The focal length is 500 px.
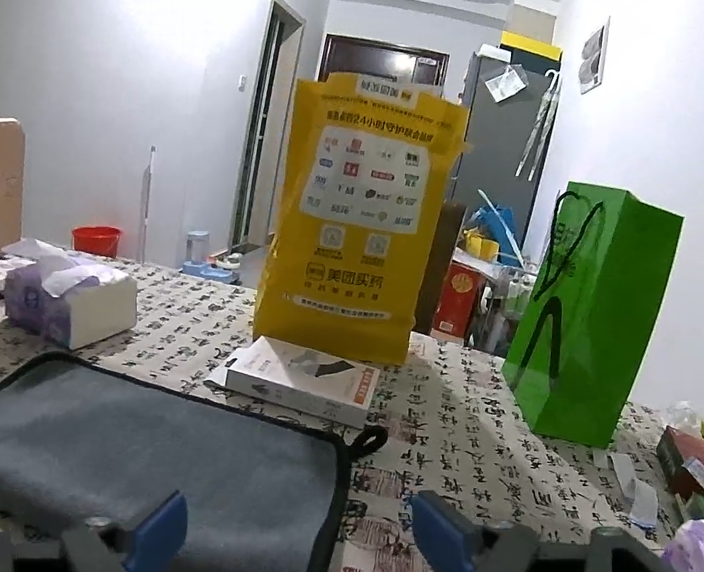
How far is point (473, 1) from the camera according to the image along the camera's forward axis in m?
3.974

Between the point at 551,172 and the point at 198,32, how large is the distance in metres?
2.150

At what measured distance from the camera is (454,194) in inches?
118.68

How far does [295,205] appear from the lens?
51.4 cm

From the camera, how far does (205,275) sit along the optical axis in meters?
2.874

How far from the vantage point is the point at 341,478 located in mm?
329

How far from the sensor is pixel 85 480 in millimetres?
253

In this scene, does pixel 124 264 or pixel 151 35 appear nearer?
pixel 124 264

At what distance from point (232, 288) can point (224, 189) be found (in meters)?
2.809

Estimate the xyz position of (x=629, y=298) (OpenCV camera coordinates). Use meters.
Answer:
(0.280, 0.001, 0.453)

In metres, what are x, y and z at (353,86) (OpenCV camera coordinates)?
(0.005, -0.195, 0.460)

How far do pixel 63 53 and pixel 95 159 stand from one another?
2.779 feet

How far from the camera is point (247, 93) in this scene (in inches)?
131.23

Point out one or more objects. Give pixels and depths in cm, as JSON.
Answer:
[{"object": "white box", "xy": [300, 378], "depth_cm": 44.8}]

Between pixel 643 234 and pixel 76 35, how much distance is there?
344.3 cm

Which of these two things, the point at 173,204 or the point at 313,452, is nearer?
the point at 313,452

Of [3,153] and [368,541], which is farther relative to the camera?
[3,153]

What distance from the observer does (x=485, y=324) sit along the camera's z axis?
199.7cm
